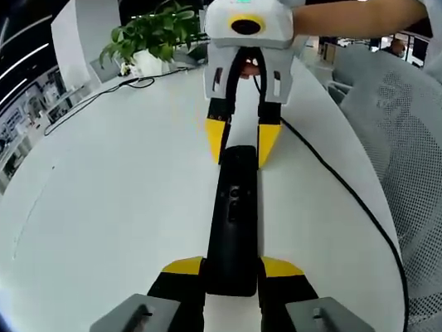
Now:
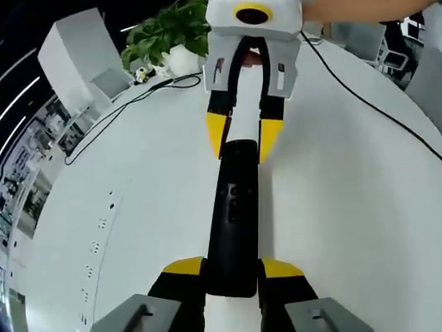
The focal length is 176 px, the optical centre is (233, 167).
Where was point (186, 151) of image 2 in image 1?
[102, 137]
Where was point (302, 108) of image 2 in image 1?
[191, 113]
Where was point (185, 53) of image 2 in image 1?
[149, 57]
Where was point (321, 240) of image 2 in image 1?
[122, 211]
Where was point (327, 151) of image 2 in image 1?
[174, 148]
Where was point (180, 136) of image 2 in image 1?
[107, 126]
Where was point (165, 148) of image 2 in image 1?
[95, 133]
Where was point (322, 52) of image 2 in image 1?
hidden
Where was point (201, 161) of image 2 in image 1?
[104, 145]
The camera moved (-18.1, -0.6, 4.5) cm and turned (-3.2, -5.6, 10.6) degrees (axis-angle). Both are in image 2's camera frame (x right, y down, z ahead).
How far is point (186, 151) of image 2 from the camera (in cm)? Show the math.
Match in image 1: (102, 137)
Lens distortion: too large to triangulate
Estimated depth ≈ 27.1 cm
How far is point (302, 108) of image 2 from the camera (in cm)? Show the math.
Match in image 1: (191, 113)
Lens distortion: too large to triangulate
Estimated depth ≈ 26.3 cm
